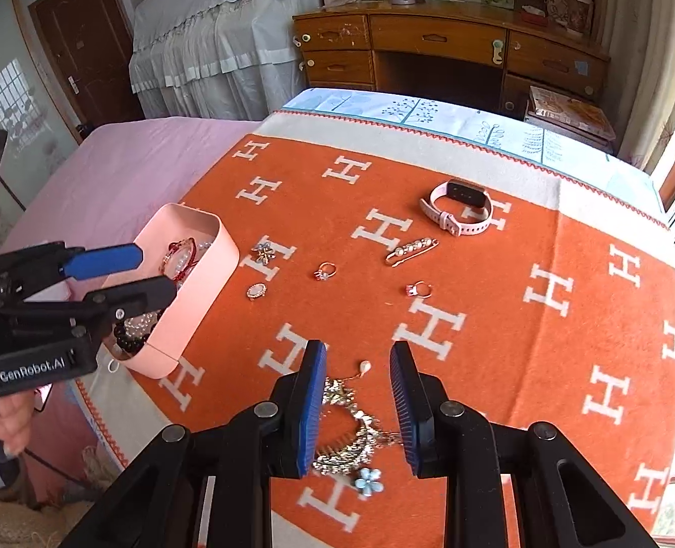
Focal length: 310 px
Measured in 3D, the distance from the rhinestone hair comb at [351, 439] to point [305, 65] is 1418mm.
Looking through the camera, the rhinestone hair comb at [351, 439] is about 204mm away.
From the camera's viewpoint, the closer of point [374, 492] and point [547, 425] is point [547, 425].
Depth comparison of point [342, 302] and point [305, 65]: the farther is point [305, 65].
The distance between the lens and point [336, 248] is 303mm.
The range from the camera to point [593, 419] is 164mm.
